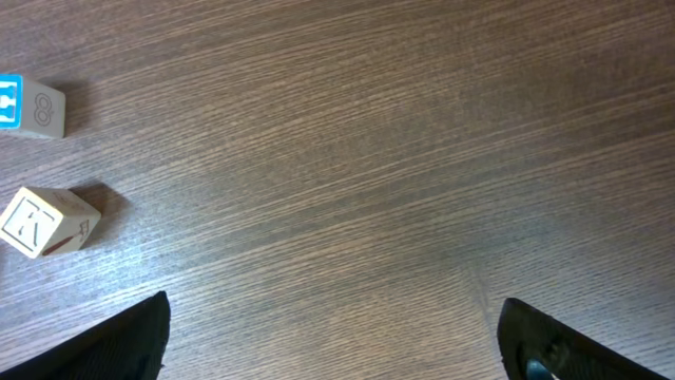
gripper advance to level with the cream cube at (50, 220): 8.8 centimetres
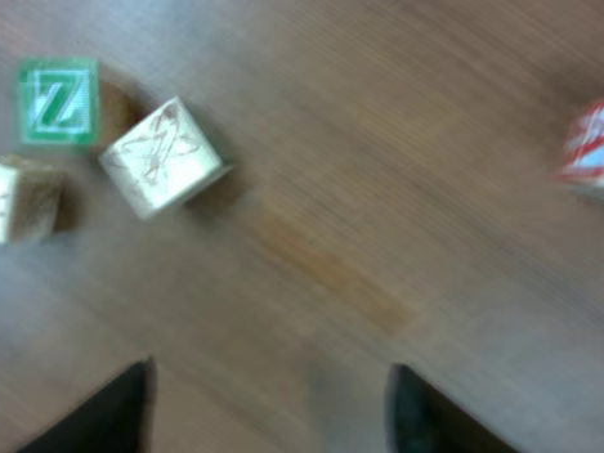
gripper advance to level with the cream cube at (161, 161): 7.4 centimetres
